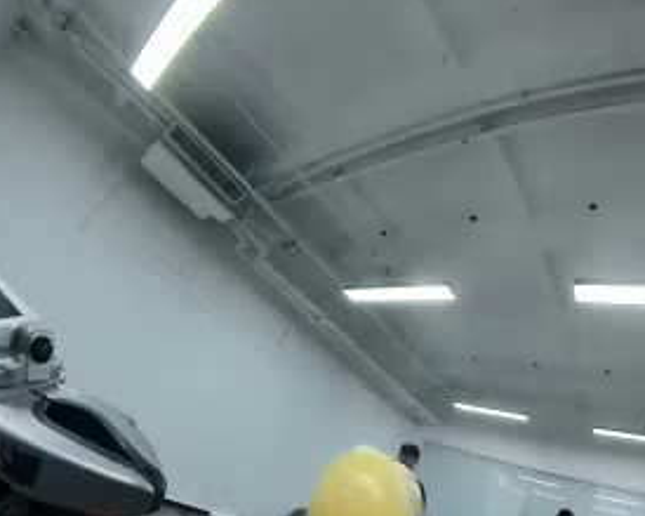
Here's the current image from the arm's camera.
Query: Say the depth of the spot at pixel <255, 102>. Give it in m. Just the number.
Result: 2.77
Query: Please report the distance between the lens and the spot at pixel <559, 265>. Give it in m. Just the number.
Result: 2.84
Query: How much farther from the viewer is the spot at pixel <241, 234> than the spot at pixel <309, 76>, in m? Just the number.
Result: 1.15
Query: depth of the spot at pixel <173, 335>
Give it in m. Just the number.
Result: 3.49
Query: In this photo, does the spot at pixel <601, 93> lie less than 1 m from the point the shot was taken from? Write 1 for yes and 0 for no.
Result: 0
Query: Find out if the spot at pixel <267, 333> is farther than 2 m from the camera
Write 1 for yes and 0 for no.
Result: 1
